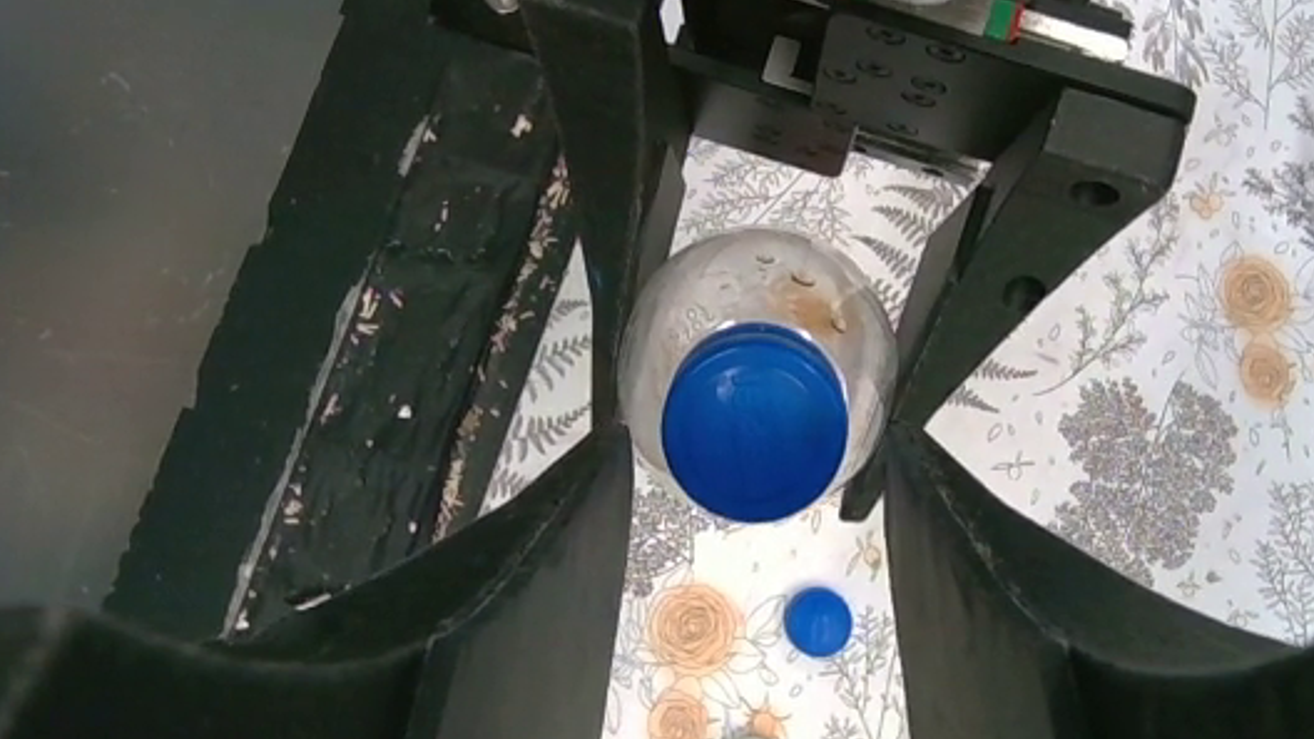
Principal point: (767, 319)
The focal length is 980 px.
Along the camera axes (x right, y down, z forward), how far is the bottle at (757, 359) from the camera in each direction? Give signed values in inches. (-0.1, 0.2, 6.0)
